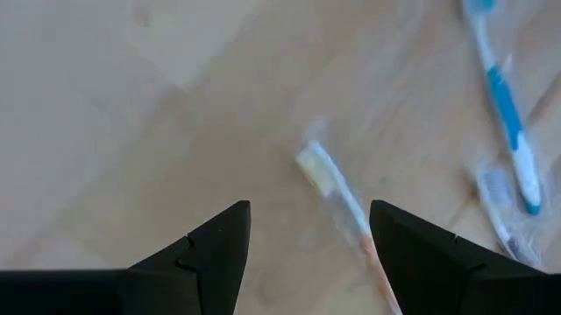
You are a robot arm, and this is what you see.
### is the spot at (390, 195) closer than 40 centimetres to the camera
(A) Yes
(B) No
A

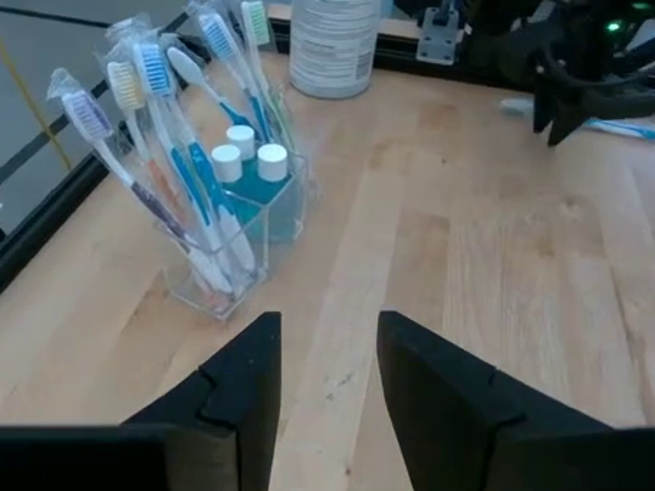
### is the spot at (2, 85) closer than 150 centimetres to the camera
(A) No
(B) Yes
A

